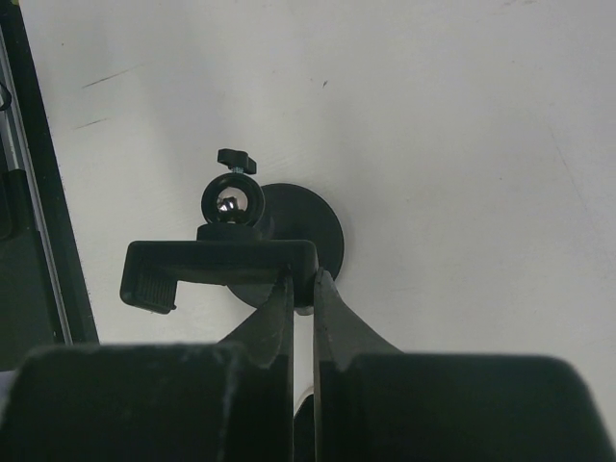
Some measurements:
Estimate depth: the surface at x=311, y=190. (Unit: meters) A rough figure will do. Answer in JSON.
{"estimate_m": 0.34}

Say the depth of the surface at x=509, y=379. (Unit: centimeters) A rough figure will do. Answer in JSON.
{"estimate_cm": 3}

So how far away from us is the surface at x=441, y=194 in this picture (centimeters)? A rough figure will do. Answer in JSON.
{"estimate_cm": 33}

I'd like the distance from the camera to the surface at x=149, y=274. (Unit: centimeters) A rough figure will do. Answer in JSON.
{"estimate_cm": 14}

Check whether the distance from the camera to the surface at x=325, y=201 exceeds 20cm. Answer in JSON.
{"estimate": true}

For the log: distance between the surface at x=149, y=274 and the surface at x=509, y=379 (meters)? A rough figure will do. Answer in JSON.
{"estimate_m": 0.14}

